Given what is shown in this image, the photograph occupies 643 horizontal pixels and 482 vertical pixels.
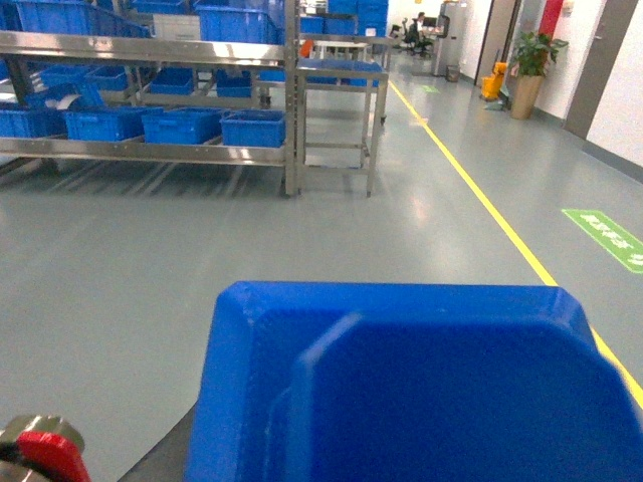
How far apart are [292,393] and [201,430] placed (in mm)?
28

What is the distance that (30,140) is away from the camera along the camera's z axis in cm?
228.2

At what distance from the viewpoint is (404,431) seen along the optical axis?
5.4cm

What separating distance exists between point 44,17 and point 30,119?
563 millimetres

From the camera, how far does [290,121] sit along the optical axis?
7.894 ft

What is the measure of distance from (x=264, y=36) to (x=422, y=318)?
2346 millimetres

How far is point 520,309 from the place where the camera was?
0.064m

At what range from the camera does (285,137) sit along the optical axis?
8.135 ft

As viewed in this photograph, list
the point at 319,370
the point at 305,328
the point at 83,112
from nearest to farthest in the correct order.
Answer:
the point at 319,370, the point at 305,328, the point at 83,112

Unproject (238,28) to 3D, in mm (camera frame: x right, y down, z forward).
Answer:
(-463, -1132, 2039)

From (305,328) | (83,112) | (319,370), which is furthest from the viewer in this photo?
(83,112)

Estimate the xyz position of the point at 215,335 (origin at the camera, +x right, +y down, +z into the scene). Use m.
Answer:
(-0.022, 0.016, 0.078)

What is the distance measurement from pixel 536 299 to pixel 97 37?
8.332 ft

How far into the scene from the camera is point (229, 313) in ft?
0.250

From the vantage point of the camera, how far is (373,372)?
0.054 metres

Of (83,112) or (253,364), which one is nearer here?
(253,364)

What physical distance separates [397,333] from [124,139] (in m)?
2.744

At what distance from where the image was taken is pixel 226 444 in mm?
63

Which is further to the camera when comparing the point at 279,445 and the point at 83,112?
the point at 83,112

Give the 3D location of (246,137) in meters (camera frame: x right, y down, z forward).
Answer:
(-0.484, -0.666, 2.345)

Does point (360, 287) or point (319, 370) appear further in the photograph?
point (360, 287)

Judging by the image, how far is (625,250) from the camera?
2264 millimetres

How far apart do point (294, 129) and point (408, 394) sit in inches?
100.14
